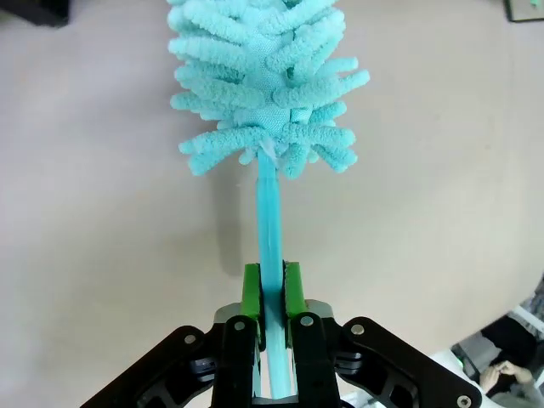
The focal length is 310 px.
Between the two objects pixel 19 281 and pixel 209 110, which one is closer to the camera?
pixel 209 110

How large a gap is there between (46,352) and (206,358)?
225 mm

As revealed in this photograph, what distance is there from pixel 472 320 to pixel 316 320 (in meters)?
0.349

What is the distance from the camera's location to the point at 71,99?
15.7 centimetres

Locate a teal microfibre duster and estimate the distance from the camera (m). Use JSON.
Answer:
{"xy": [263, 85], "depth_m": 0.105}

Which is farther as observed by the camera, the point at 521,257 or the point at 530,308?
the point at 530,308

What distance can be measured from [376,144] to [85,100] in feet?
0.663

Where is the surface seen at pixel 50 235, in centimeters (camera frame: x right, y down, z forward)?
(-15.7, 1.9, 17.7)

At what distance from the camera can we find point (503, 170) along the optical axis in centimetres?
26.0

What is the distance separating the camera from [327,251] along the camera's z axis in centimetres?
23.4

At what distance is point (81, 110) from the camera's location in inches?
6.31

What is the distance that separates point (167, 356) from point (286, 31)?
0.121 m

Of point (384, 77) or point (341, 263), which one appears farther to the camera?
point (341, 263)

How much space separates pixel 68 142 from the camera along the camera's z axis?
0.538 ft

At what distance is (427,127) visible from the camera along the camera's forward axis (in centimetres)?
22.1

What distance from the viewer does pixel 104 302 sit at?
20.3 centimetres

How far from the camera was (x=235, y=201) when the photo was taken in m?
0.204

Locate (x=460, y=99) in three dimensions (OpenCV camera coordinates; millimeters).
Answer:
(162, -94, 221)
